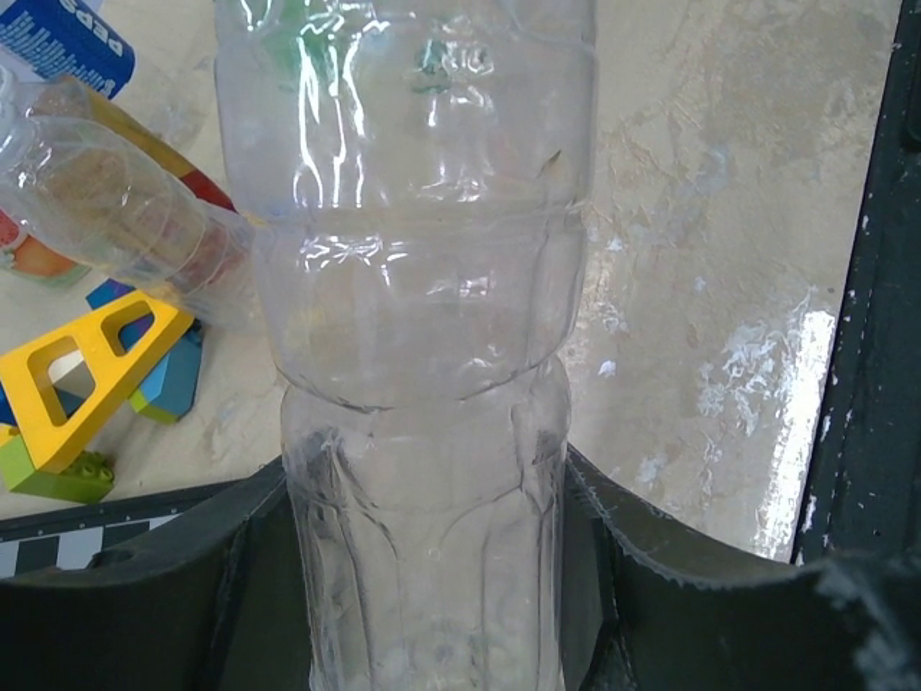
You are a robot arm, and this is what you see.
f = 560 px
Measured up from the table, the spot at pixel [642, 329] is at 0 mm.
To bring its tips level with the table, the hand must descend 173 mm.
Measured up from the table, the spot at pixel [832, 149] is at 0 mm.
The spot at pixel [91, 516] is 20 mm above the table.
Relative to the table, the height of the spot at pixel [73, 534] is 20 mm.
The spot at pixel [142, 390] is 36 mm above the table.
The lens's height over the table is 314 mm.
